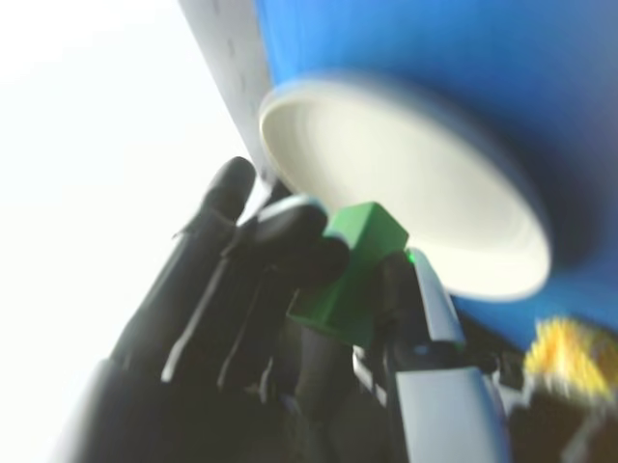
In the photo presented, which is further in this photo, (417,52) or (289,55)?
(289,55)

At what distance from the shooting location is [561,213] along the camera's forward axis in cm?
13.9

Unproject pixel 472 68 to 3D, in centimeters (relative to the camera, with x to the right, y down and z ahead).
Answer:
(5.1, -6.4, 10.6)

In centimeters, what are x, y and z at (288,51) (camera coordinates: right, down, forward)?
(-1.4, -10.2, 15.8)

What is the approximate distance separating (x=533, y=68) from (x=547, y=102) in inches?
0.51

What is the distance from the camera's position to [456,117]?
127mm

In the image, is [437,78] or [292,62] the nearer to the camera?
[437,78]

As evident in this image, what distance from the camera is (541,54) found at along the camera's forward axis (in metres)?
0.09

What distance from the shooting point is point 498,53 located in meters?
0.10

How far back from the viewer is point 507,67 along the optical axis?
9.8 centimetres

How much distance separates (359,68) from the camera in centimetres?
13.8

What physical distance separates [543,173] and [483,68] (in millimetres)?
49

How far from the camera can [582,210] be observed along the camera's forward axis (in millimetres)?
129

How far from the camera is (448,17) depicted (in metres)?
0.10

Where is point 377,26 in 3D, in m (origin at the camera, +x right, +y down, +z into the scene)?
(0.021, -0.084, 0.115)

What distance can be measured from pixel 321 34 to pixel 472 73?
65 millimetres

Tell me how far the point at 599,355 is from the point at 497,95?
0.20 m

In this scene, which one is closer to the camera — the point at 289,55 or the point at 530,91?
the point at 530,91

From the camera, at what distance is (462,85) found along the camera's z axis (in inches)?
4.48

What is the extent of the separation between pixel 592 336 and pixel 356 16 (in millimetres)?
236

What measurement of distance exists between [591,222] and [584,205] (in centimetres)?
1.1
